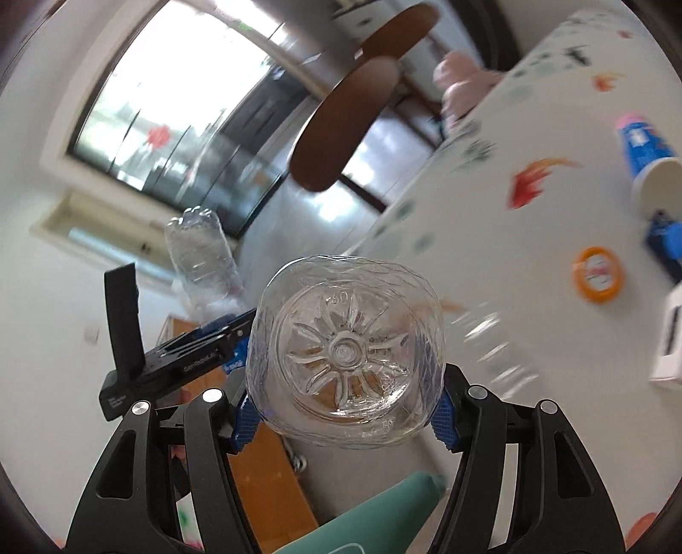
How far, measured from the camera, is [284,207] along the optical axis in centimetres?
210.6

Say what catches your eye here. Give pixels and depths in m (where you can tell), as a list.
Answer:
- clear square-based bottle [345,354]
- white box [671,337]
- blue paper cup [648,158]
- orange lid [597,275]
- brown chair [345,128]: 0.528 m
- white table [533,264]: 0.214 m

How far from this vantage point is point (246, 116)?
2.346 metres

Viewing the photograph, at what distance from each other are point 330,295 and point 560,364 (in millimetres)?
223

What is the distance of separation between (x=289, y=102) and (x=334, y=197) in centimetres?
181.1

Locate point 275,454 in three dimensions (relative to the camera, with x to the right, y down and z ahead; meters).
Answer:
(-0.321, 0.807, 0.967)

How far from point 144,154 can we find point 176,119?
1.647 feet

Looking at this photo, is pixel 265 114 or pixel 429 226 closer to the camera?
pixel 429 226

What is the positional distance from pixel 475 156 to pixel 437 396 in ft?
1.087

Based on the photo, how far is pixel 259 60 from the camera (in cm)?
195.0

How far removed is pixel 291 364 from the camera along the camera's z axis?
0.280 feet

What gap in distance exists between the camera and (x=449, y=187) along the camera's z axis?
1.021ft

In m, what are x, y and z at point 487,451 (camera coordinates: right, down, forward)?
(0.038, 0.046, 0.051)

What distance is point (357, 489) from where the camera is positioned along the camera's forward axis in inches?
33.94

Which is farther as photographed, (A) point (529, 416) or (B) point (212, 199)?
(B) point (212, 199)

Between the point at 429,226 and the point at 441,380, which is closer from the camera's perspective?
the point at 441,380

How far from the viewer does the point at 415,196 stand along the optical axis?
344 millimetres

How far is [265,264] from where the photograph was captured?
1958 millimetres
